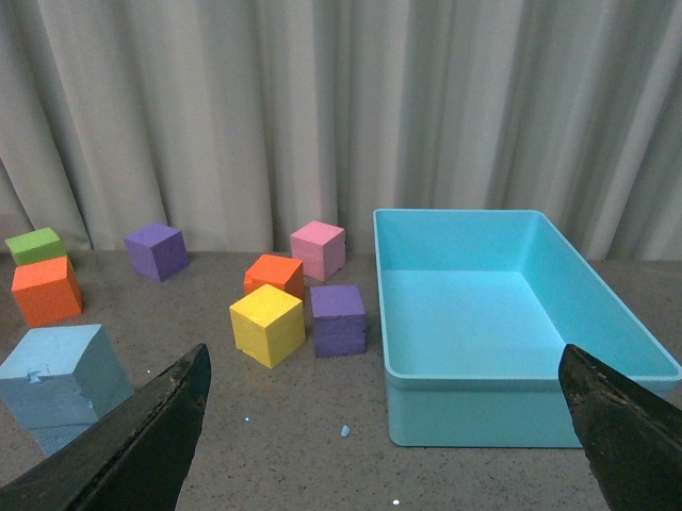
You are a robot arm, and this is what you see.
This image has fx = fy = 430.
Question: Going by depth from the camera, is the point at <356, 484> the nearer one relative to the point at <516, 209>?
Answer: yes

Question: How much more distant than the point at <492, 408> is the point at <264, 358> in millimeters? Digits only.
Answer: 127

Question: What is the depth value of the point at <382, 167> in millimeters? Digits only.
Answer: 666

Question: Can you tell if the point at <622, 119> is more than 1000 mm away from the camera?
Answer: no

